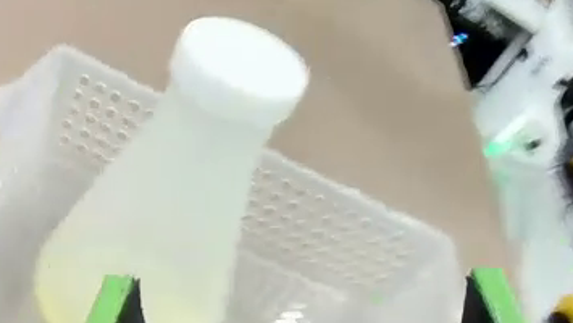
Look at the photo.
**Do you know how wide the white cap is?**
~5.0 centimeters

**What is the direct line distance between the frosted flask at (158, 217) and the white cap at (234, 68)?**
~7.3 centimeters

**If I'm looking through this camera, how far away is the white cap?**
~20.9 centimeters

